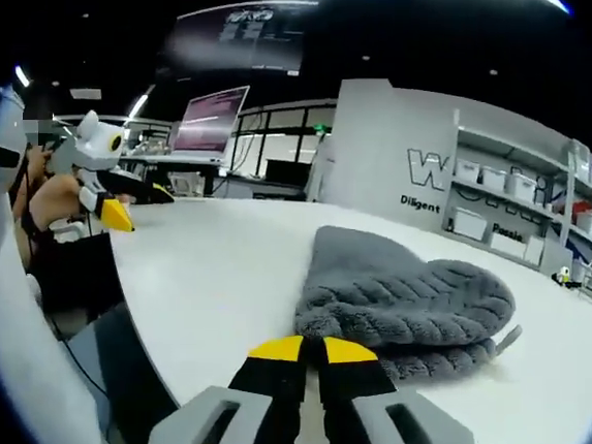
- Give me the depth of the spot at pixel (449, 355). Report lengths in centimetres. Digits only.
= 10.2
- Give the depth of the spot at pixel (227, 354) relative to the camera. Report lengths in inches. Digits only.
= 4.5
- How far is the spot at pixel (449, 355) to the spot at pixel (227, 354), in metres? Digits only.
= 0.150
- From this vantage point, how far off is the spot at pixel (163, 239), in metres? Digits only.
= 0.280
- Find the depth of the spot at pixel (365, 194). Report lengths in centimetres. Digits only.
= 283.2
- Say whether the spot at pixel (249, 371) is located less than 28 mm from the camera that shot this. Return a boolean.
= False
